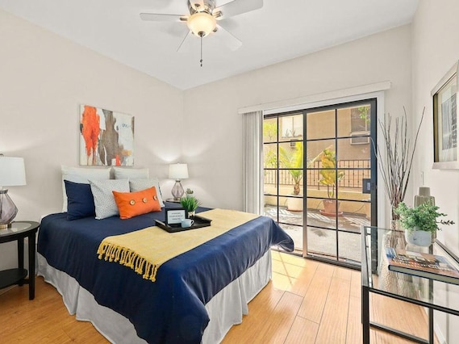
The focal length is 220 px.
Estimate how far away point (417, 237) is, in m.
1.225
